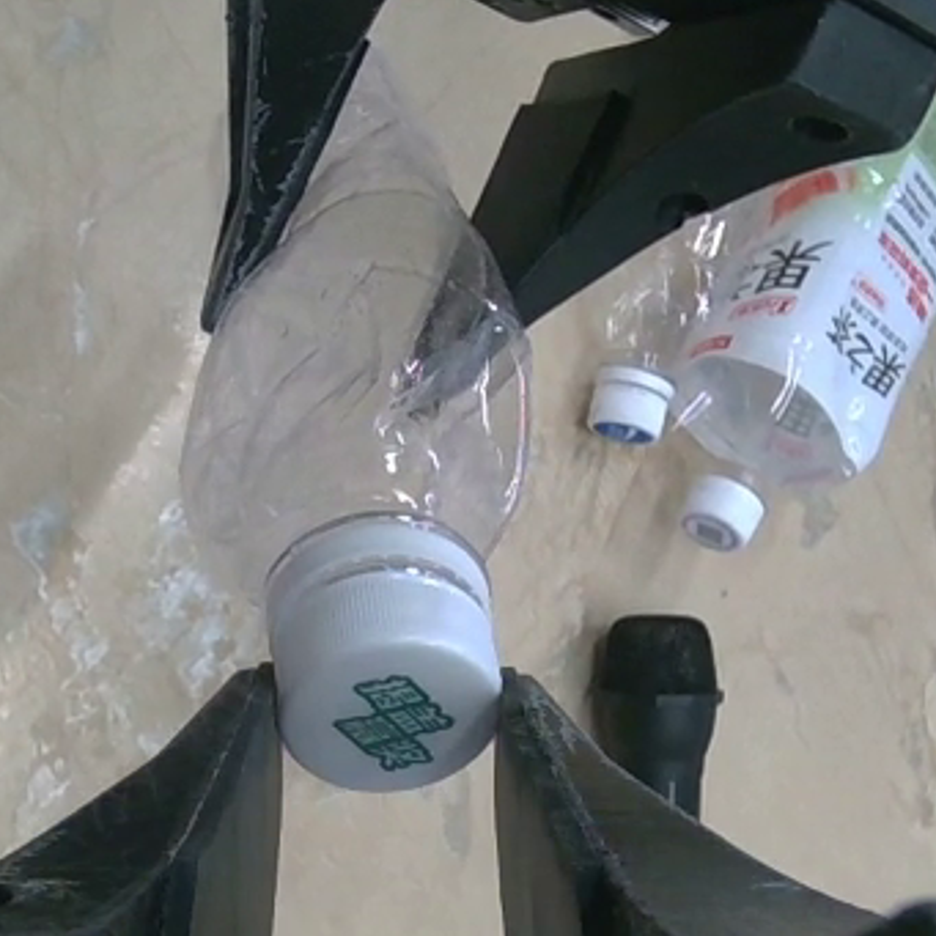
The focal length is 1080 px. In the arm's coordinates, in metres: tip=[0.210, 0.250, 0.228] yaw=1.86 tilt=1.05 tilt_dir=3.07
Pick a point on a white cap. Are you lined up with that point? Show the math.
White cap: at (380, 671)
Spot straight below the gripper: (33, 668)
Gap right in the image: about -0.011 m, after correcting for the viewing angle (in raw pixels, the point is right of the landing spot)
Gap up in the image: about 0.003 m
Image right, in the arm's axes = (cos(yaw), sin(yaw)) = (cos(1.86), sin(1.86)) = (-0.285, 0.958)
Image up, in the arm's axes = (-sin(yaw), cos(yaw)) = (-0.958, -0.285)
Move = gap right * image right + gap up * image up = -0.011 * (-0.285, 0.958) + 0.003 * (-0.958, -0.285) = (0.000, -0.011) m
Goal = tip + move = (0.210, 0.250) + (0.000, -0.011) = (0.210, 0.239) m
Distance to move = sqrt(0.000^2 + (-0.011)^2) = 0.011 m
Lined up (within 0.02 m)? 0.011 < 0.02, so yes
